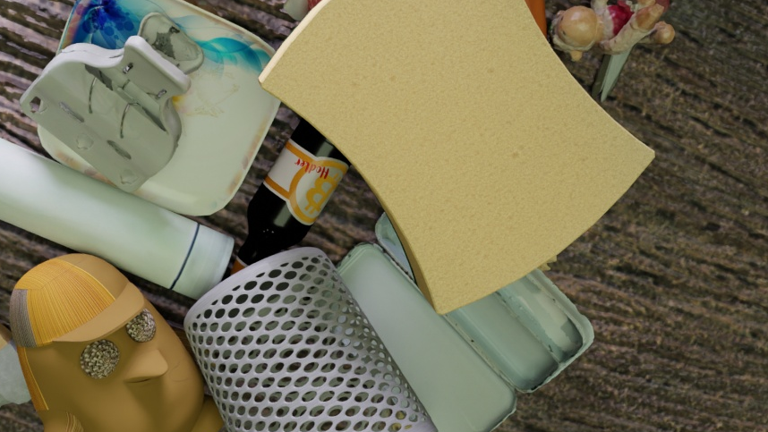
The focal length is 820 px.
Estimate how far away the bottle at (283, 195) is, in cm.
73.9
